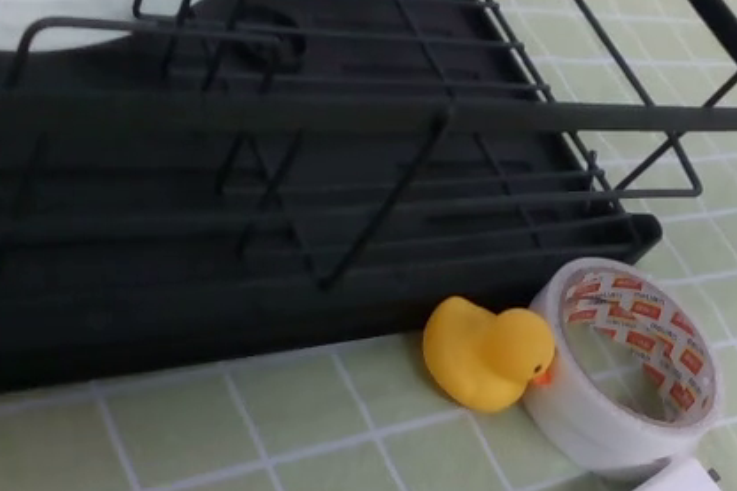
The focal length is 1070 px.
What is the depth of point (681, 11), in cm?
78.1
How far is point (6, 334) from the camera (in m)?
0.343
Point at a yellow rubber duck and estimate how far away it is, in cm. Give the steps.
Location: (486, 351)
Edges: (422, 345), (547, 368)
Span in pixels = √((547 − 422)² + (368 − 345)²) = 127 px
True span ≈ 5.2 cm
Depth = focal length × true span ÷ span in pixels = 1070 × 5.2 ÷ 127 = 43.8 cm
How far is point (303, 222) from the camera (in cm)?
42.8
